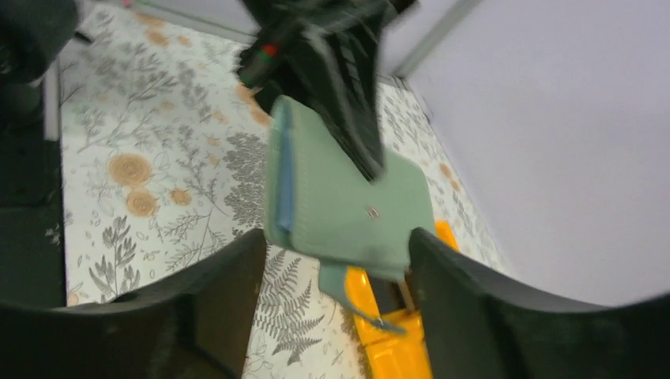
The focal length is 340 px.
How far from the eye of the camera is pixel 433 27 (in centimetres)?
82.2

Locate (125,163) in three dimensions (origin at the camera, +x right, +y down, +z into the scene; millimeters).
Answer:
(-221, -31, 351)

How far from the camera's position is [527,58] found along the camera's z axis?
68.8 centimetres

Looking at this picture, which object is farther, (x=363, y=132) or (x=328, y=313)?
(x=328, y=313)

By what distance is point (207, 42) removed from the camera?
518 mm

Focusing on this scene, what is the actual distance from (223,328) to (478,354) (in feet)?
0.219

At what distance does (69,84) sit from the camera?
35.9cm

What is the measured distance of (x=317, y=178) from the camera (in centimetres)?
15.9

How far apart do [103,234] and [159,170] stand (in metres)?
0.090

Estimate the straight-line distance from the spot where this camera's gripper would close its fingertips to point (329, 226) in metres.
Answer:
0.007

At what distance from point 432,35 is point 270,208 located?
831mm

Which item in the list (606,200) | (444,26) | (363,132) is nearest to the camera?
(363,132)

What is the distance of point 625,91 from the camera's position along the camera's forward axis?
566 mm

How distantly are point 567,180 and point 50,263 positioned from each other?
75.7 cm

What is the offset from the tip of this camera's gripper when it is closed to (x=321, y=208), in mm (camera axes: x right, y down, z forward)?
(-7, -12, 6)

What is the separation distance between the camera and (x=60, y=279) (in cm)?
27.1

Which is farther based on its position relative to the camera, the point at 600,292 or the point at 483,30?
the point at 483,30

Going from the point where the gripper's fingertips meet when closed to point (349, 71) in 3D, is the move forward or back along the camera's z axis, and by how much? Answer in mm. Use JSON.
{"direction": "forward", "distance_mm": 44}

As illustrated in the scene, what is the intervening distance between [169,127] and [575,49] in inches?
27.55

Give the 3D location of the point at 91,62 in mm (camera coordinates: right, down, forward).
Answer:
(-284, -150, 388)

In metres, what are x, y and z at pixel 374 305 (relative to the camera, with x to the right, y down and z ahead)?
(0.041, 0.127, 0.386)

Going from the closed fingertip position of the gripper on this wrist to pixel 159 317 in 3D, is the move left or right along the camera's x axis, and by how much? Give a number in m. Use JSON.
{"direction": "left", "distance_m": 0.032}

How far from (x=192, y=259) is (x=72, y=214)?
0.110 m

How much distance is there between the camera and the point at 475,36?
773 millimetres

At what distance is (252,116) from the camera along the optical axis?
494mm

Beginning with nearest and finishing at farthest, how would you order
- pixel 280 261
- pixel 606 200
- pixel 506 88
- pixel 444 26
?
pixel 280 261, pixel 606 200, pixel 506 88, pixel 444 26

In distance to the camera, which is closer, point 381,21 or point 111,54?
point 381,21
